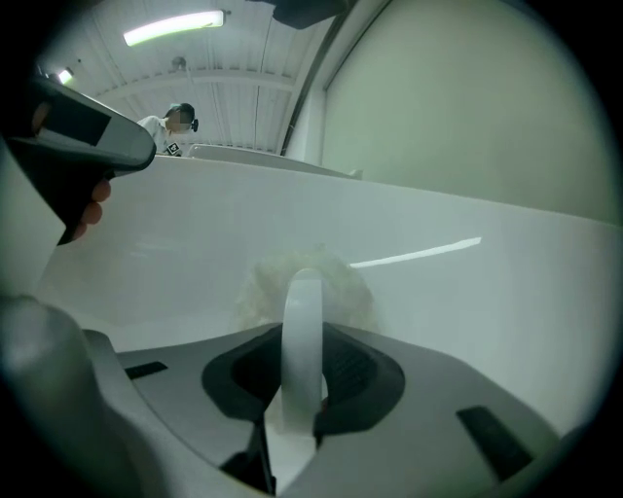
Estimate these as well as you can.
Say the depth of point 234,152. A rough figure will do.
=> I'd estimate 30 cm.
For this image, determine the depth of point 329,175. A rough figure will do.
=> The camera is 39 cm from point 329,175.
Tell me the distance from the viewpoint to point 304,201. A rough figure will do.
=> Looks like 22 cm.
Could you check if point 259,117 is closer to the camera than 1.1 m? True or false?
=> False
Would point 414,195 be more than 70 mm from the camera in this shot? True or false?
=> True
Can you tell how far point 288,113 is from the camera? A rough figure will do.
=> Looks like 185 cm.
